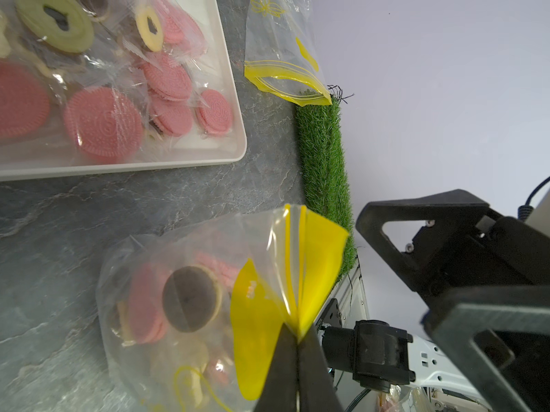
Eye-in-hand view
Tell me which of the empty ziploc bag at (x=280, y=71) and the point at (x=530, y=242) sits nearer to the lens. The point at (x=530, y=242).
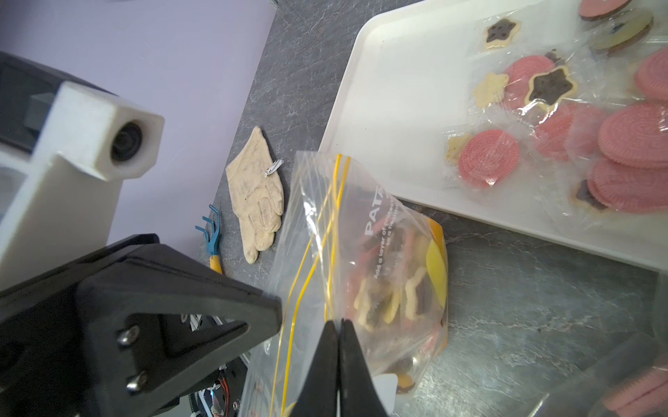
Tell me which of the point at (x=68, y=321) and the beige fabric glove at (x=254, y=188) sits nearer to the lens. The point at (x=68, y=321).
